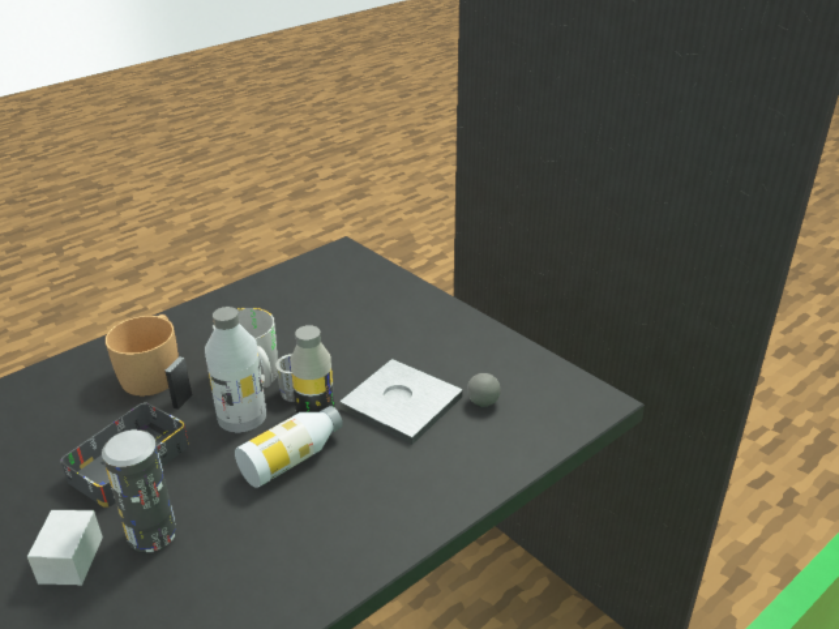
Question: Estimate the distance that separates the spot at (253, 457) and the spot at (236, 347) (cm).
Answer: 13.4

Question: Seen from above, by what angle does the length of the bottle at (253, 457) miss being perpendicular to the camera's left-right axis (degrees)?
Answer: 47

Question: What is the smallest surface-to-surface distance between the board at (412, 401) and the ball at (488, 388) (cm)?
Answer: 0.9

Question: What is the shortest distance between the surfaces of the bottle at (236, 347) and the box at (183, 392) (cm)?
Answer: 5.3

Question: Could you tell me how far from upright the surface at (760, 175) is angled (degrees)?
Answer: 0

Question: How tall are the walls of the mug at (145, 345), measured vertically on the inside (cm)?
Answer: 6.9

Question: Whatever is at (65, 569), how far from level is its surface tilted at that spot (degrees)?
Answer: 90

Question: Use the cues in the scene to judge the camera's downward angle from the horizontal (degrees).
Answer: 34

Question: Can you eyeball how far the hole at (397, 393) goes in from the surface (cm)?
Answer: 0.7

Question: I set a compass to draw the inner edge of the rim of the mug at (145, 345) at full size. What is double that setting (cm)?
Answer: 8.6

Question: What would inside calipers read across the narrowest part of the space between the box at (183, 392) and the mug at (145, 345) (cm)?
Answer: 2.6

